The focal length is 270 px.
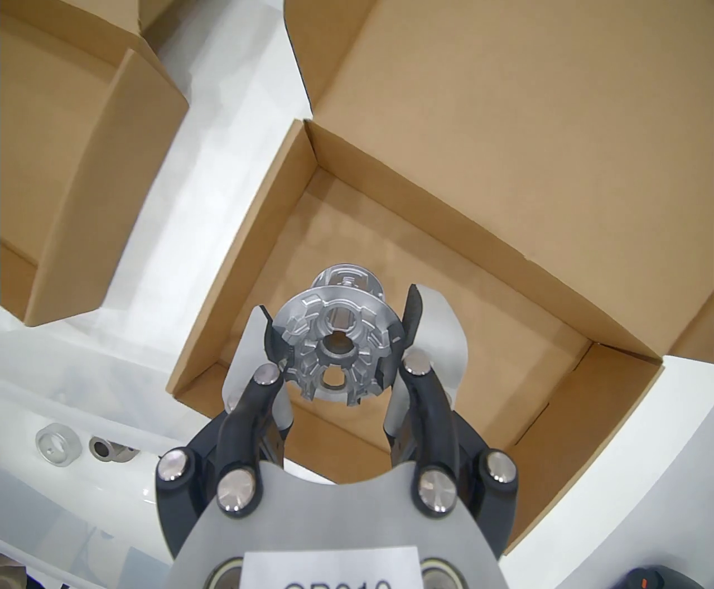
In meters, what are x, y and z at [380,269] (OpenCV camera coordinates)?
(0.028, -0.019, 0.247)

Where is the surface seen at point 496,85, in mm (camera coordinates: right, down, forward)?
(89, -124, 152)

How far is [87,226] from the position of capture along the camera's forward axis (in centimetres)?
19.0

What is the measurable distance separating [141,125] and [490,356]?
0.35 metres

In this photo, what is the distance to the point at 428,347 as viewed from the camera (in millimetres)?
92

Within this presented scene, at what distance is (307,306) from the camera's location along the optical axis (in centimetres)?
10.8

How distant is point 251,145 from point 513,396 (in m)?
0.34

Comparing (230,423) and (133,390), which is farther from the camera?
(133,390)

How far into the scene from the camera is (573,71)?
0.14 metres

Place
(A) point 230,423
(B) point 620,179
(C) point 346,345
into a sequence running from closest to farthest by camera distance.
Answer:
1. (A) point 230,423
2. (C) point 346,345
3. (B) point 620,179

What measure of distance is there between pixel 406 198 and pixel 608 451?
35.1 centimetres

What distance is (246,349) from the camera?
9.7 centimetres

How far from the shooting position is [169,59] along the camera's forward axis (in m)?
0.22

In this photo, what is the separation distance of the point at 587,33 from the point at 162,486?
288mm

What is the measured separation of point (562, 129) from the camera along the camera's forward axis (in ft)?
0.51

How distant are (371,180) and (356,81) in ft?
0.21

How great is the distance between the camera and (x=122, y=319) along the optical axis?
0.846ft

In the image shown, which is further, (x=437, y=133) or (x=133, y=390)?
(x=133, y=390)

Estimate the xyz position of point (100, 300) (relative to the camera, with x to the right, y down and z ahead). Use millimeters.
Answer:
(-240, 9, 248)

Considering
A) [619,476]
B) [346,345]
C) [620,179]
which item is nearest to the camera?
[346,345]

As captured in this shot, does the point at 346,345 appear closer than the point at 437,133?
Yes

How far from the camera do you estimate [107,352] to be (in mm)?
266

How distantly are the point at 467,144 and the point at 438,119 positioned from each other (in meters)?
0.02
